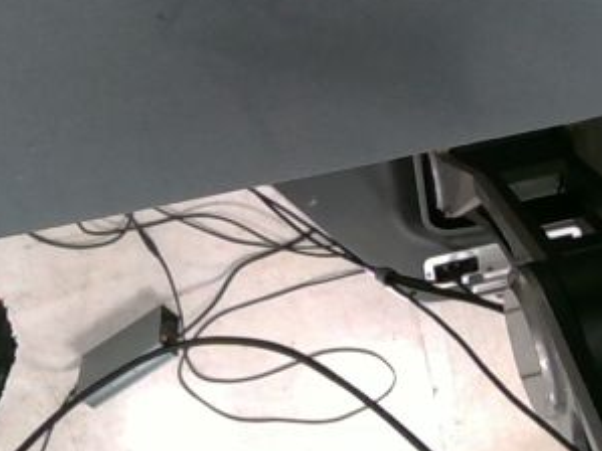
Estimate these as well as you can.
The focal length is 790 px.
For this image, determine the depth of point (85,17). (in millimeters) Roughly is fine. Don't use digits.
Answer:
Two hundred twenty-two millimetres
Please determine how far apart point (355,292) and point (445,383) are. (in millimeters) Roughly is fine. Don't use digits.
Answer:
Three hundred fifty-three millimetres
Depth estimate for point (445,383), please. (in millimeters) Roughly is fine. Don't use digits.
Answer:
One thousand seven hundred seventy-three millimetres
